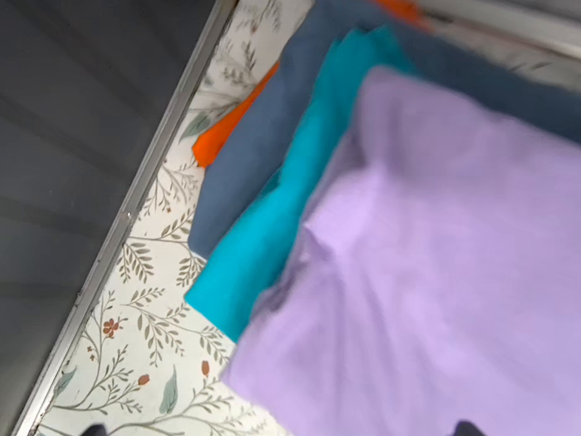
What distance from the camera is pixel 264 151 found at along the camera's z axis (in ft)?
0.880

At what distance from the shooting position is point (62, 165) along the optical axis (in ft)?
1.030

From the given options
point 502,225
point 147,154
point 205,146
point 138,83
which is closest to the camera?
point 502,225

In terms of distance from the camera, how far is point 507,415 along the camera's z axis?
204 millimetres

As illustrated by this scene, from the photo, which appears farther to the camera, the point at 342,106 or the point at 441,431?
the point at 342,106

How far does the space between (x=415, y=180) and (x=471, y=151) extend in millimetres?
29

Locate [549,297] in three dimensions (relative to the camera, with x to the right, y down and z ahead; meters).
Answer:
(0.121, 0.035, 0.200)

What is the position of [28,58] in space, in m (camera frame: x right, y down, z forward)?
(-0.166, -0.094, 0.256)

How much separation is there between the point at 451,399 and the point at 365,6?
0.224m

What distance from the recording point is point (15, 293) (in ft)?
1.039

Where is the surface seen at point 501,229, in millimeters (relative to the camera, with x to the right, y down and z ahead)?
(101, 5, 202)

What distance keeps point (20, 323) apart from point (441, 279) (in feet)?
1.061

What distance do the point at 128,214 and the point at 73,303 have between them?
0.090 m

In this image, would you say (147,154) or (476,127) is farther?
(147,154)

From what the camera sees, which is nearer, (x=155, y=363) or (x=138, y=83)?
(x=155, y=363)

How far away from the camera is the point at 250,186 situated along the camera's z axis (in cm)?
26.6

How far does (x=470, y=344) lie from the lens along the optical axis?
0.207 metres

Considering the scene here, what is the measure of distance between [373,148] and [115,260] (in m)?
0.237

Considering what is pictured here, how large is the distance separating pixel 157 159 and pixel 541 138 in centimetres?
30.9

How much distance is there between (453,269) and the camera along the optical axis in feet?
0.681

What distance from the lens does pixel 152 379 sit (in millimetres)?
316

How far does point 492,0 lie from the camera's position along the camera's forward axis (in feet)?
1.139

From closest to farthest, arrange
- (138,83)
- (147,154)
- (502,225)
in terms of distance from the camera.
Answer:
(502,225), (138,83), (147,154)
